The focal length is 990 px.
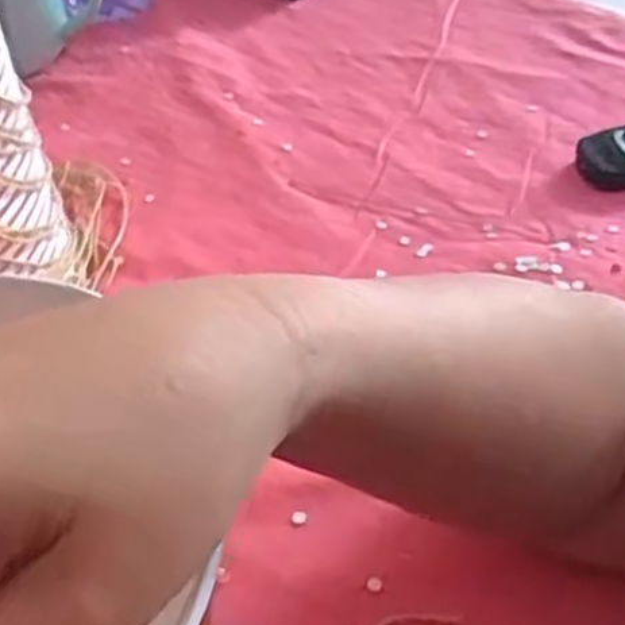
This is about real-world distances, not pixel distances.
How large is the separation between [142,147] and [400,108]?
6.12 inches

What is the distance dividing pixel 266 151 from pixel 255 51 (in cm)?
11.7

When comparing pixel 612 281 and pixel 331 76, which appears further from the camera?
pixel 331 76

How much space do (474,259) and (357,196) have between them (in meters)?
0.078

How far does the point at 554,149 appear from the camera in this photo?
564 millimetres

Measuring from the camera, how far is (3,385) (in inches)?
6.86

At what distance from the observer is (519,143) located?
0.564 metres

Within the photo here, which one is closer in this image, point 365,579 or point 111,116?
point 365,579

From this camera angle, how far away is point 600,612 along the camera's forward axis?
1.204 ft

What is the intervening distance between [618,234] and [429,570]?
209mm

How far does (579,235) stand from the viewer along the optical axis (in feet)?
1.632

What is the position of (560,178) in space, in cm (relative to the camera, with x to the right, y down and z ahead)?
(13.3, -7.2, 54.0)

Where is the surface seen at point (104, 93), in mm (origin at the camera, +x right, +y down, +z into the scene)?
(-131, -137, 606)

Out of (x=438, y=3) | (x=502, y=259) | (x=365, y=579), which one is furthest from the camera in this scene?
(x=438, y=3)

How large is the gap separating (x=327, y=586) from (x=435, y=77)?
1.137 feet

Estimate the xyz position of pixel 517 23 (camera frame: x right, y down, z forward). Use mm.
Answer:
(136, -192, 656)

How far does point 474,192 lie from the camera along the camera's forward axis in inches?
20.94

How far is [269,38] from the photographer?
0.654 metres

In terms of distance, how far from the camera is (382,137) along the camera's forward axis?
569 mm

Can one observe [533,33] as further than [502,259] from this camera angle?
Yes

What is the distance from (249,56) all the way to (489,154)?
0.587ft

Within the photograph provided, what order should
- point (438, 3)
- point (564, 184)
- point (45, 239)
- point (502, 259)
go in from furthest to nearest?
point (438, 3) → point (564, 184) → point (502, 259) → point (45, 239)

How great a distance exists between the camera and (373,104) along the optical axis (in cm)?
59.5
